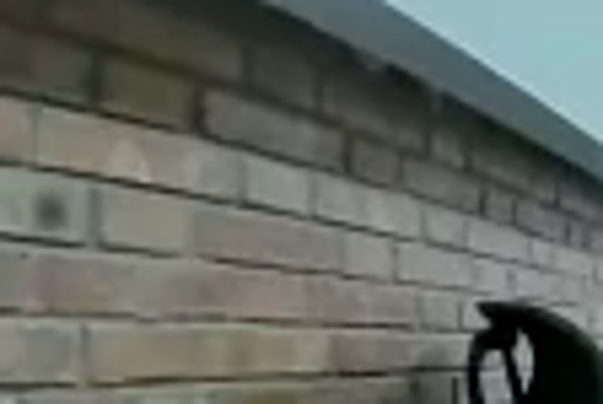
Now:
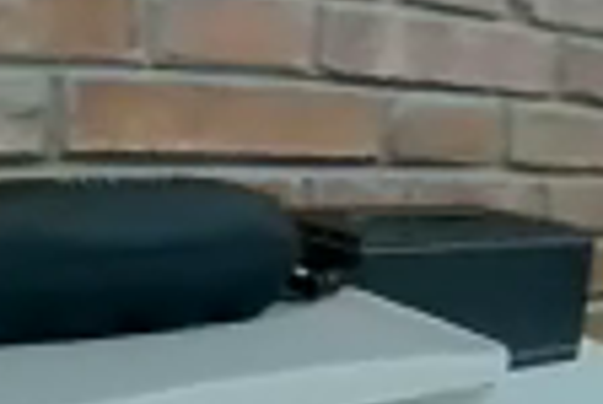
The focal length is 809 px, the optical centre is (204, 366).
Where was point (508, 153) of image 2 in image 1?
out of view
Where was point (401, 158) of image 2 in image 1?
out of view
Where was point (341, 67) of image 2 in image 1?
out of view
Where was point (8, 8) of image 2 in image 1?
out of view
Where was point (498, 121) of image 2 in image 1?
out of view
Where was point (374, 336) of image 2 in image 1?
out of view
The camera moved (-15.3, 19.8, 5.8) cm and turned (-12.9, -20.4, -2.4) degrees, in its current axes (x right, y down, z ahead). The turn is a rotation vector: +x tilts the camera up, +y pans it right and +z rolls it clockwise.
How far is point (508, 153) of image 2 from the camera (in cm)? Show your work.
Same point in image 1: out of view, so can't triangulate
Depth ~ 61.3 cm
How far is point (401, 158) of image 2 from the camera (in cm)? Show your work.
Same point in image 1: out of view, so can't triangulate
Depth ~ 57.1 cm
